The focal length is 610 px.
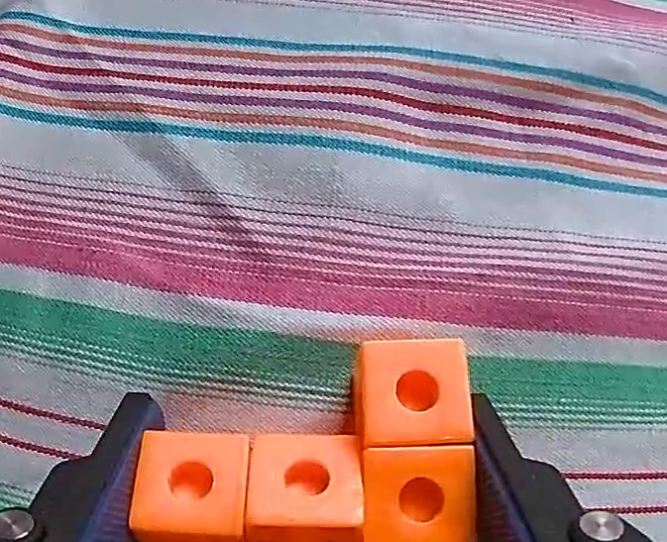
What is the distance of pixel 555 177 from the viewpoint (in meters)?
0.141

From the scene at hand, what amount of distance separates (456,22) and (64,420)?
139 millimetres

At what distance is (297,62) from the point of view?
0.486 ft

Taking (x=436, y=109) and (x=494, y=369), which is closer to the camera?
(x=494, y=369)

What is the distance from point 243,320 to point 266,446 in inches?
1.33

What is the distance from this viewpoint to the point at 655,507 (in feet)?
0.374

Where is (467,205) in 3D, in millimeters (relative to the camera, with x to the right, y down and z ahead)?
(31, -15, 137)

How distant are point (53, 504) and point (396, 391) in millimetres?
60

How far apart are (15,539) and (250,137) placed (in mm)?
101

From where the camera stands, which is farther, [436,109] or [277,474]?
[436,109]

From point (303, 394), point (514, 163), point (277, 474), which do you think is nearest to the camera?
point (277, 474)

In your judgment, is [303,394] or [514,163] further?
[514,163]

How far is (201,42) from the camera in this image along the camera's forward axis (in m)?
0.150

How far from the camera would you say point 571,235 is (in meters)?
0.136

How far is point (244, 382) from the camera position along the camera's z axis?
12.1 centimetres

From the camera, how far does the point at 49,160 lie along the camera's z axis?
136mm

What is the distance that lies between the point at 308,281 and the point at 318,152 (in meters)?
0.032

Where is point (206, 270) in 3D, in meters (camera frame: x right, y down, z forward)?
(-0.027, 0.000, 0.129)

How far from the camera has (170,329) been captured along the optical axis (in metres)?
0.124

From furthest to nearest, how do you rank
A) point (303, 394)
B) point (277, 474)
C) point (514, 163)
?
point (514, 163), point (303, 394), point (277, 474)

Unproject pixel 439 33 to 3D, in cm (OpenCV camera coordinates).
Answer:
(2.9, -6.3, 15.3)

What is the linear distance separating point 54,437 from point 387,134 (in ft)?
0.333

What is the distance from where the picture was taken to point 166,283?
0.419 feet
